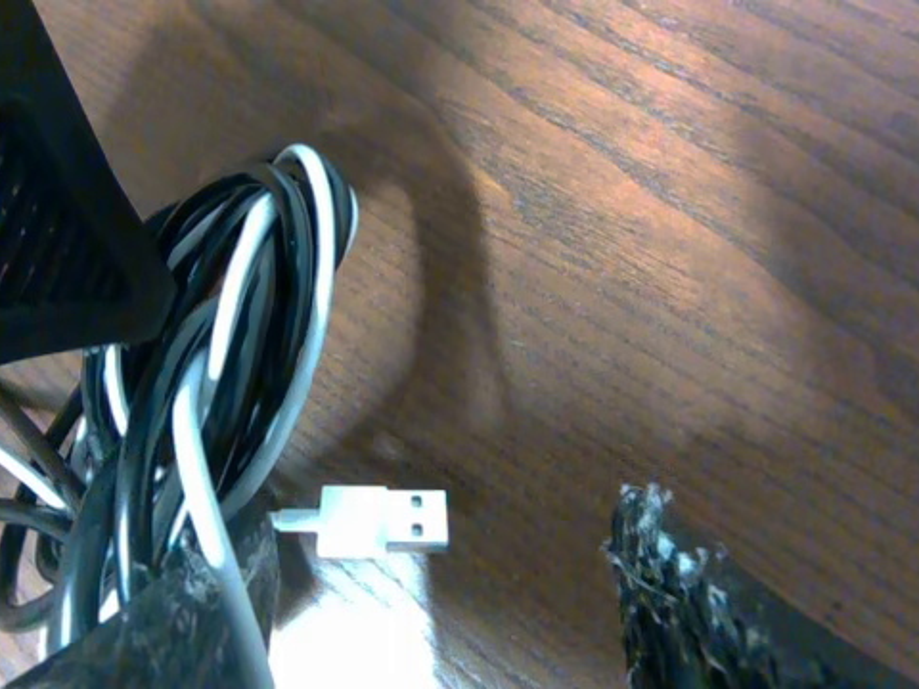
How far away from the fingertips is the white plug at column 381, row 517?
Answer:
1.2 in.
